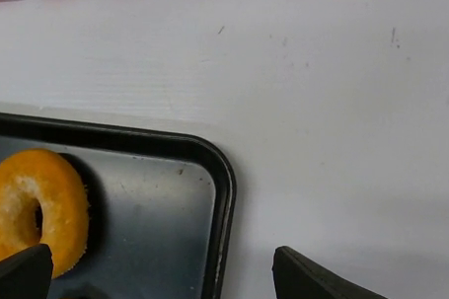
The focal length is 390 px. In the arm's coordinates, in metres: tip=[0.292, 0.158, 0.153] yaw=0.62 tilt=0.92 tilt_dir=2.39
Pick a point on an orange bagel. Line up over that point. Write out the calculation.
Orange bagel: pixel (34, 178)
Where the gripper would land: (213, 235)
Gap right in the image ≈ -0.124 m
Gap up in the image ≈ 0.040 m
Image right, in the arm's axes = (cos(yaw), sin(yaw)) = (cos(0.62), sin(0.62)) = (0.814, 0.581)
Image up, in the arm's axes = (-sin(yaw), cos(yaw)) = (-0.581, 0.814)
Move = gap right × image right + gap up × image up = -0.124 × (0.814, 0.581) + 0.040 × (-0.581, 0.814) = (-0.124, -0.039) m
Goal = tip + move = (0.292, 0.158) + (-0.124, -0.039) = (0.168, 0.119) m
Length of the move = √((-0.124)² + (-0.039)²) = 0.130 m
Lined up to begin with (within 0.02 m)? 0.130 ≥ 0.02, so no
